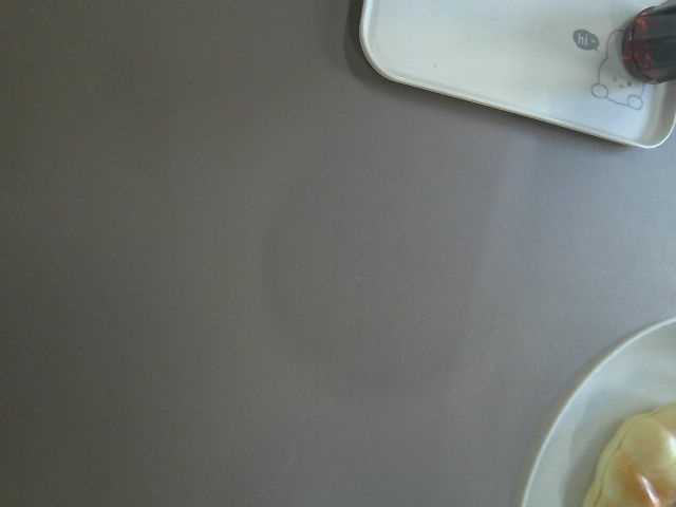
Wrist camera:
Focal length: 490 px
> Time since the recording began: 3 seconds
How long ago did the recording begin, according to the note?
The recording began 3 seconds ago.
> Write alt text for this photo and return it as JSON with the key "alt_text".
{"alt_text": "A grey-brown surface seen from above, with part of a white cartoon tray holding a dark red object at the top right and part of a pale plate with a golden, shiny item at the bottom right."}
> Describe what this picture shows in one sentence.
A mostly bare grey-brown surface is seen from above, with a white tray bearing a cartoon drawing and a dark red object in the upper right and a pale round plate with a glossy golden item in the lower right.
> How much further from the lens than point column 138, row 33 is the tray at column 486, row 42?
Roughly 3.0 inches farther from the camera.
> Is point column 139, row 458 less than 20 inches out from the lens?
Yes.
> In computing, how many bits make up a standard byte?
Eight bits
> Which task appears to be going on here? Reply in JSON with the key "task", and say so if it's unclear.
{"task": "Unclear; possibly handling or arranging items on a table, but no action is visible"}
